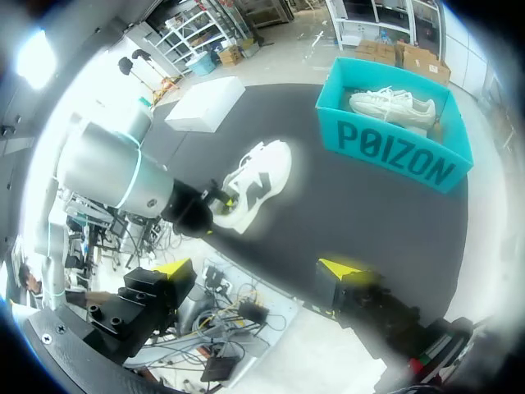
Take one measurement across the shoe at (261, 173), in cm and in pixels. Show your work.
Actual size ≈ 28.3 cm
Edge pixels: (216, 224), (287, 146)
Size in pixels = √((287 − 216)² + (224 − 146)²) = 105 px
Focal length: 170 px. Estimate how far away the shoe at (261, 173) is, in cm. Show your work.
Distance from the camera = focal length × actual size / size in pixels = 170 × 28.3 / 105 = 45.8 cm
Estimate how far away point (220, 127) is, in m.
0.691
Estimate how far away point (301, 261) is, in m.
0.385
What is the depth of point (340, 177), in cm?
41.0
